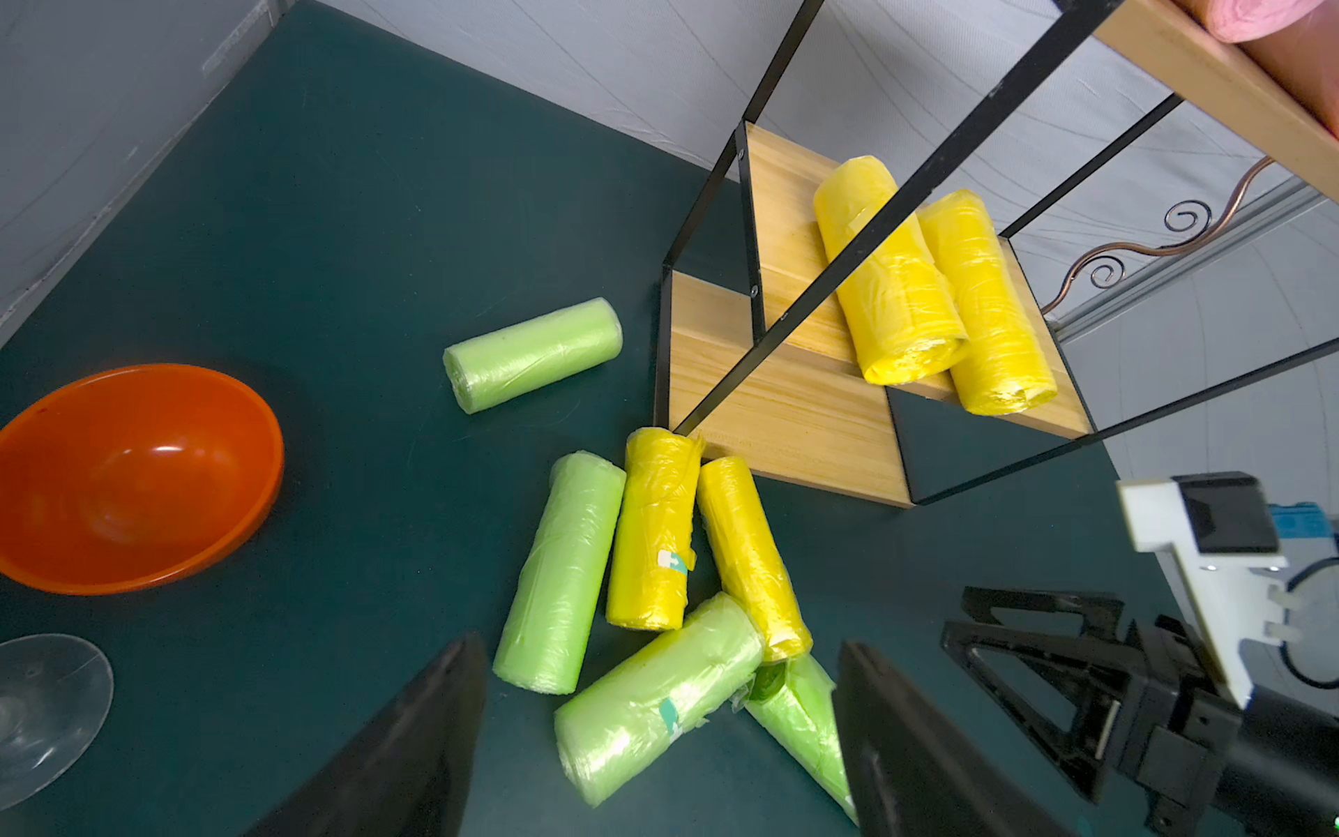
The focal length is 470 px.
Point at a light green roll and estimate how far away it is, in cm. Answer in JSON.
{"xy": [541, 350], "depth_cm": 36.3}
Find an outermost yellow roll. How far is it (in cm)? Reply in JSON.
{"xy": [755, 579], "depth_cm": 33.4}
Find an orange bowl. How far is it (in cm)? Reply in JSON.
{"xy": [141, 460], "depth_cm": 25.9}
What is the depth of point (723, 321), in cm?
49.0
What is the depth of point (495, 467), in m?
0.352
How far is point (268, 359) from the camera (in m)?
0.326
